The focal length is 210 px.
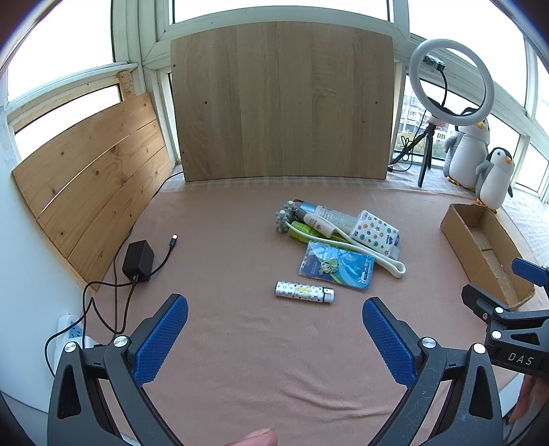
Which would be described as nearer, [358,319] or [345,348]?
[345,348]

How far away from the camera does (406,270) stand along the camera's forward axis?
29.9 cm

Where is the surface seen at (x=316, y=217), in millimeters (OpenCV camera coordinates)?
(68, -26, 342)

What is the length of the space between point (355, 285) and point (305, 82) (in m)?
0.428

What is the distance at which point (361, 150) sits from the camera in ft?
1.530

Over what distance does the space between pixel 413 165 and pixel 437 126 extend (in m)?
0.176

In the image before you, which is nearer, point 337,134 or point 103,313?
point 103,313

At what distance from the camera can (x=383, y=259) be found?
0.969ft

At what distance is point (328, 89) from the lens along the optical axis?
39.0cm

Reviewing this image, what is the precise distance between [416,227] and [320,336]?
0.304 m

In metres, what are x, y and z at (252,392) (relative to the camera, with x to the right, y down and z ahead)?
(-0.026, 0.180, 0.191)

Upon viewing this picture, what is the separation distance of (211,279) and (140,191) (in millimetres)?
317

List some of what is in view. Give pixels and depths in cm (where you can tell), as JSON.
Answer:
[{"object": "patterned white lighter", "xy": [304, 292], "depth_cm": 27.6}, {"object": "black power adapter", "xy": [138, 261], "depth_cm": 28.3}, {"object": "blue card packet", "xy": [338, 266], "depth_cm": 30.2}, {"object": "white looped cord", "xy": [364, 249]}, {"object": "pinkish cloth", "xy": [240, 343], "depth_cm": 23.6}]

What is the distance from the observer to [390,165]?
1.801ft

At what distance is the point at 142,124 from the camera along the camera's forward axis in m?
0.413

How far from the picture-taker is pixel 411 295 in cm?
26.5

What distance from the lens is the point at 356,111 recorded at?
41.3 centimetres

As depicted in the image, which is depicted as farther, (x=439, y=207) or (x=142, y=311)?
(x=439, y=207)
